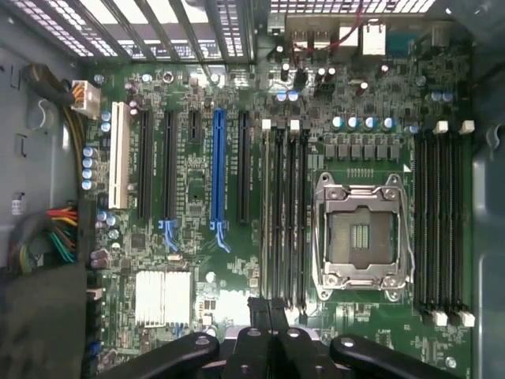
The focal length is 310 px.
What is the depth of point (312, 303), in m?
0.252
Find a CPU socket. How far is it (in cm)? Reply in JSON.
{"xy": [361, 250], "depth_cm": 25.0}
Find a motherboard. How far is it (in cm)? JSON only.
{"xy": [308, 185], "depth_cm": 25.5}
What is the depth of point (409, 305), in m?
0.250
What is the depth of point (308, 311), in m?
0.251
